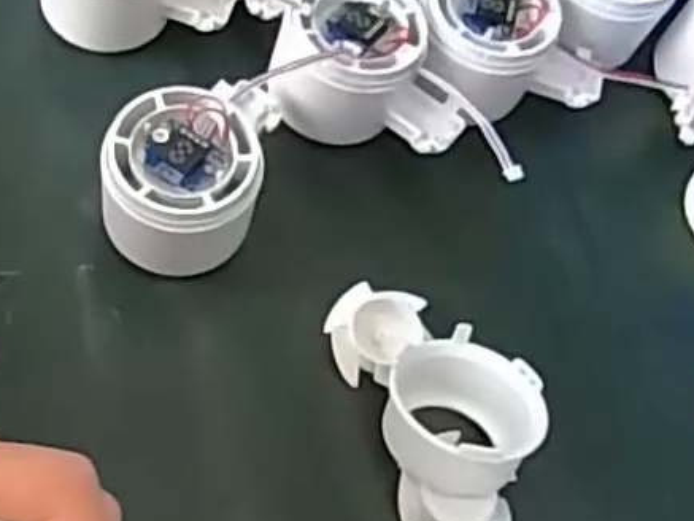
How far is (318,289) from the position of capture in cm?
39.8

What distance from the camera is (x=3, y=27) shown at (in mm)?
424

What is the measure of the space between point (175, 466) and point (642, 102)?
10.87 inches

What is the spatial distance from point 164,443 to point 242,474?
0.030 metres

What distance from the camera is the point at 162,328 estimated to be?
380mm

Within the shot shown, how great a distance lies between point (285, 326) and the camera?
0.391 m

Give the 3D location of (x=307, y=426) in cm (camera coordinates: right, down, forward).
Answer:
(-1.6, 6.2, 37.6)

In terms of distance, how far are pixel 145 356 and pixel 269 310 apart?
0.171 ft

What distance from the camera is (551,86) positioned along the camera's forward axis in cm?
44.6

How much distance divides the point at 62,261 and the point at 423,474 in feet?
0.511

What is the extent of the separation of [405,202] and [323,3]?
0.367 ft

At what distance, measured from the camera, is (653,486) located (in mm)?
430

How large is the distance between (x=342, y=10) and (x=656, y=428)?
20.9cm

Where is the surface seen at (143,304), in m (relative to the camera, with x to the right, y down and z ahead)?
(-0.080, 0.017, 0.381)

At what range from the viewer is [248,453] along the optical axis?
0.367 m

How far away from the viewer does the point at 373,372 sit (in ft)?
1.250

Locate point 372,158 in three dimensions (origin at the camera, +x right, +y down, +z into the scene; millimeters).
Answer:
(10, -47, 459)

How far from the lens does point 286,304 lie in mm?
394
